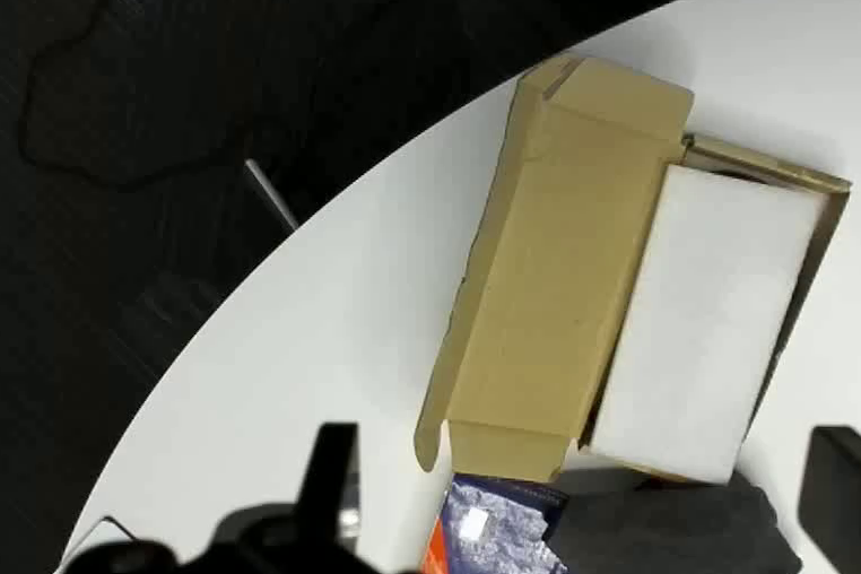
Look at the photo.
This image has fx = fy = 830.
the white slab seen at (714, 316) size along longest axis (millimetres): 231
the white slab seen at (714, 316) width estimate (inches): 4.4
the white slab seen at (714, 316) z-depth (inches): 24.5
